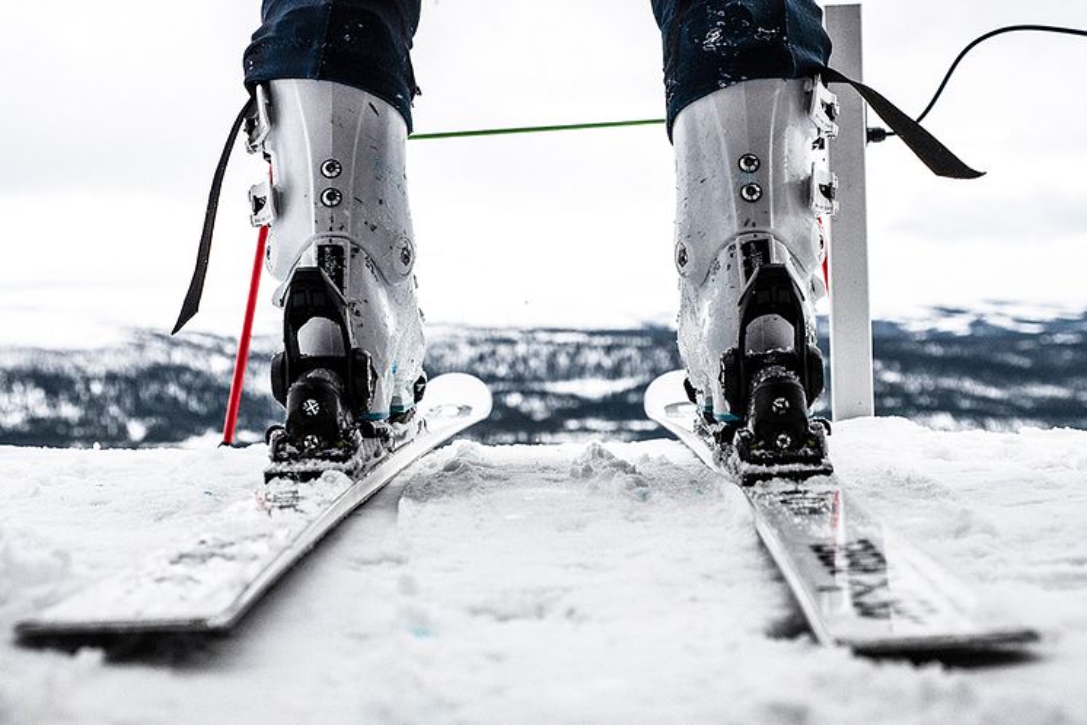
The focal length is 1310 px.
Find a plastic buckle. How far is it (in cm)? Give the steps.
Pixel: (258, 123)
Opposite edges: (252, 152), (264, 88)
Apparent size = √((264 − 252)² + (152 − 88)²) = 65 px
True size ≈ 5.5 cm
Distance from the camera = focal length × true size ÷ apparent size = 1310 × 5.5 ÷ 65 = 110.8 cm
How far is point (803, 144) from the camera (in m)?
1.09
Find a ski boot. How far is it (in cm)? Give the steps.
Pixel: (755, 268)
Opposite edges: (752, 82), (758, 478)
Apparent size = √((758 − 752)² + (478 − 82)²) = 396 px
True size ≈ 32.2 cm
Distance from the camera = focal length × true size ÷ apparent size = 1310 × 32.2 ÷ 396 = 106.5 cm
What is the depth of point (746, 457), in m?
0.98
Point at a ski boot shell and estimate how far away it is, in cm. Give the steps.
Pixel: (343, 229)
Opposite edges: (305, 80), (392, 415)
Apparent size = √((392 − 305)² + (415 − 80)²) = 346 px
True size ≈ 28.5 cm
Distance from the camera = focal length × true size ÷ apparent size = 1310 × 28.5 ÷ 346 = 107.9 cm
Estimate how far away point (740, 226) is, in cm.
106.2
